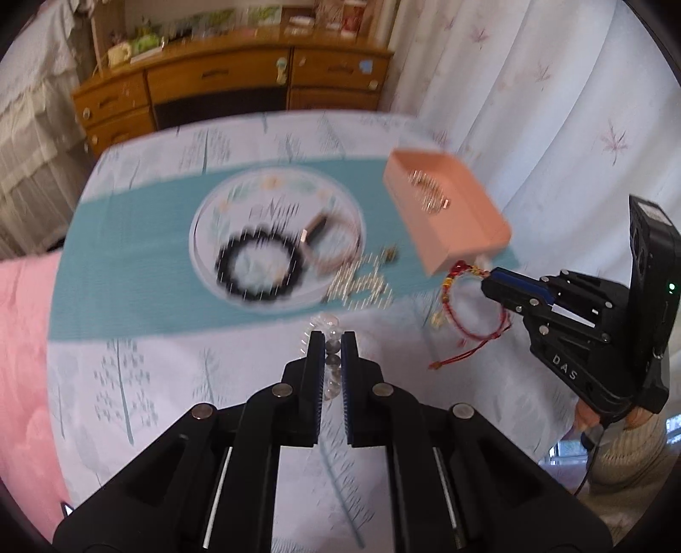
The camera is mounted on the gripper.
> Say which is nearer to the lens: the point at (220, 118) or the point at (515, 183).
1: the point at (515, 183)
2: the point at (220, 118)
1
> How far is it from the point at (220, 118) over to the point at (520, 404)?
1: 511 mm
2: 1086 mm
3: 745 mm
2
> The point at (545, 321) and the point at (459, 218): which is further from the camera?
1: the point at (459, 218)
2: the point at (545, 321)
1
> Looking at this photo, what's the depth of the point at (520, 404)?
1: 1038 mm
2: 217 mm
3: 474 mm
2
> Which one is farther, camera-wise: the point at (204, 333) or the point at (513, 144)?
1: the point at (204, 333)
2: the point at (513, 144)
2
